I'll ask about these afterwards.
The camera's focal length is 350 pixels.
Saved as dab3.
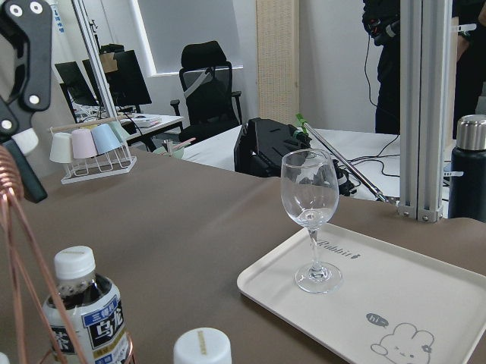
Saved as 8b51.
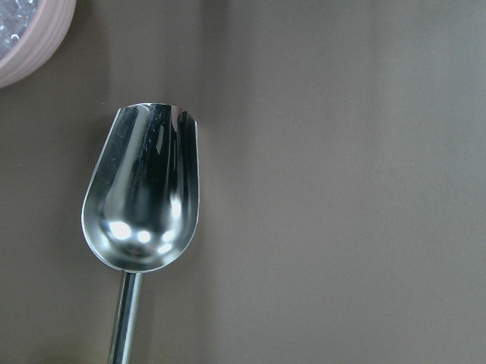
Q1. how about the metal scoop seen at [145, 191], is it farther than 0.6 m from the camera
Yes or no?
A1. No

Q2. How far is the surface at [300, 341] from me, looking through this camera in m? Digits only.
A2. 0.34

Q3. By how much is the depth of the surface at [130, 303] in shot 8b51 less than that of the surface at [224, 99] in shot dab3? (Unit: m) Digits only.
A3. 3.03

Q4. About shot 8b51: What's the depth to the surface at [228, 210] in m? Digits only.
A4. 0.33

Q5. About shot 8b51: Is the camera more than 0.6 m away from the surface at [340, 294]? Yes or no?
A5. No

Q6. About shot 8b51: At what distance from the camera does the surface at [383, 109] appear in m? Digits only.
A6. 0.32

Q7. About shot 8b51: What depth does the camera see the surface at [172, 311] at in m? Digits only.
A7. 0.34

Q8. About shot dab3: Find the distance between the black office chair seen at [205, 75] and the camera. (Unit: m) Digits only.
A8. 3.29

